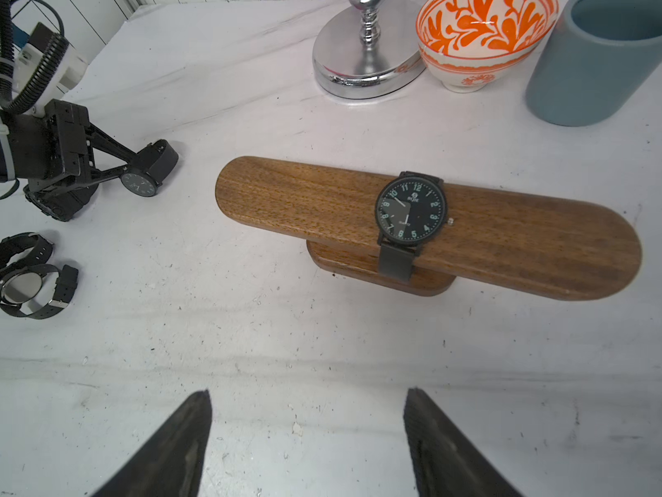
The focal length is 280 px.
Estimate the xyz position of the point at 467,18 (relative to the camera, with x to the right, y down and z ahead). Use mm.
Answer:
(143, -228, 311)

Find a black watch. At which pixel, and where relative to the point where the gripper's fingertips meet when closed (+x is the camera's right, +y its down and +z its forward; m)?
(411, 210), offset (0.055, -0.072, 0.076)

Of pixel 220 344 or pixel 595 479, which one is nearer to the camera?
pixel 595 479

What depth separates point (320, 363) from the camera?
8.97 inches

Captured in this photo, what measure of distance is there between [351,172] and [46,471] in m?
0.35

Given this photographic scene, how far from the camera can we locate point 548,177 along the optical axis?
0.864ft

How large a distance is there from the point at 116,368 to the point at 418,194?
304 mm

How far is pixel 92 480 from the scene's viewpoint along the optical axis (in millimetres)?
215

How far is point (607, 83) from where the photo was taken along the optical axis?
0.24 metres

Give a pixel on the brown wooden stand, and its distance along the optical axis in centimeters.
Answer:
(521,242), 15.9 centimeters

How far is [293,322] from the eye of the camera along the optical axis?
0.802 feet

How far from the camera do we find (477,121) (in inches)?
11.80

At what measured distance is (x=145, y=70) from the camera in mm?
452

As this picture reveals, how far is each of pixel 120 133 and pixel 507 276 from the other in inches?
19.98

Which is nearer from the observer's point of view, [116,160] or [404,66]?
[404,66]

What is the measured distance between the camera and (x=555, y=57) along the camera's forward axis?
246 millimetres

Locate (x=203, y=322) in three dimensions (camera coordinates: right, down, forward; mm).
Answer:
(-123, 66, 256)

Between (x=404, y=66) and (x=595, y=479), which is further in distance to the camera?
(x=404, y=66)

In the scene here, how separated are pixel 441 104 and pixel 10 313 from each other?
0.52 meters
